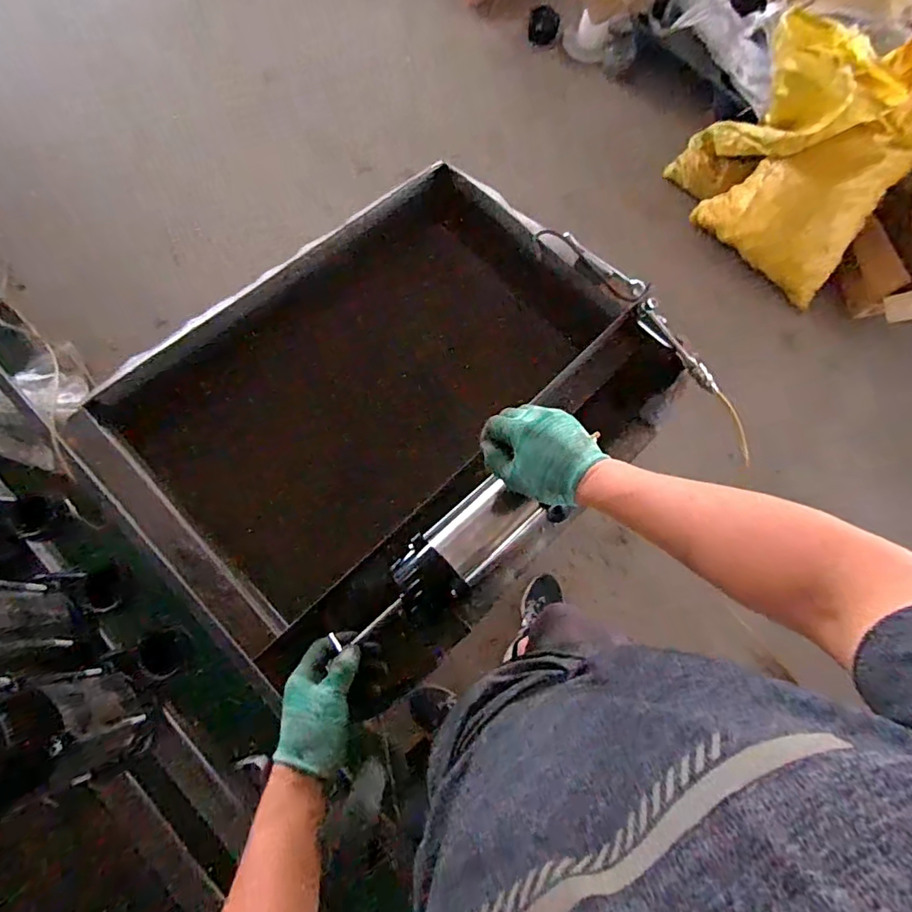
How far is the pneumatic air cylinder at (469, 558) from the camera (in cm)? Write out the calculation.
Endpoints: (411, 617), (557, 506)
Actual span ~ 21.7 cm
Span in the image = sqrt((557 - 411)**2 + (617 - 506)**2) = 183 px
Focal length ~ 540 px
Depth = focal length * actual span / span in the image = 540 * 21.7 / 183 = 64.0 cm
